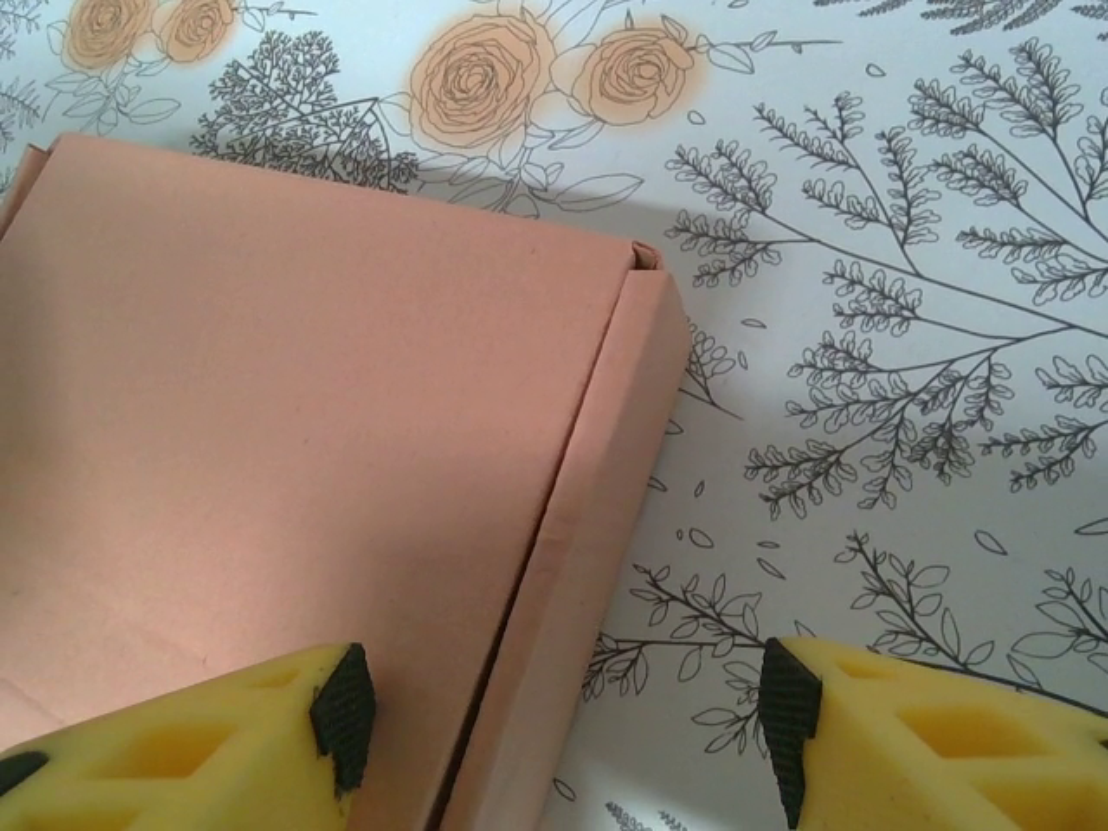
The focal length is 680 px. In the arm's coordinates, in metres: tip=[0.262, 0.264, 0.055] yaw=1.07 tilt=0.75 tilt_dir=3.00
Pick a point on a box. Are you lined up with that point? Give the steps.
Box: at (314, 411)
Going straight down, the gripper lands at: (633, 648)
Error right in the picture ≈ -0.040 m
Error up in the picture ≈ 0.041 m
Picture right, in the arm's axes = (cos(yaw), sin(yaw)) = (cos(1.07), sin(1.07)) = (0.480, 0.877)
Picture up, in the arm's axes = (-sin(yaw), cos(yaw)) = (-0.877, 0.480)
Move = error right × picture right + error up × picture up = -0.040 × (0.480, 0.877) + 0.041 × (-0.877, 0.480) = (-0.055, -0.015) m
New position = tip + move = (0.262, 0.264) + (-0.055, -0.015) = (0.207, 0.249) m
Distance to move = √((-0.055)² + (-0.015)²) = 0.057 m
Lined up (within 0.02 m)? 0.057 ≥ 0.02, so no
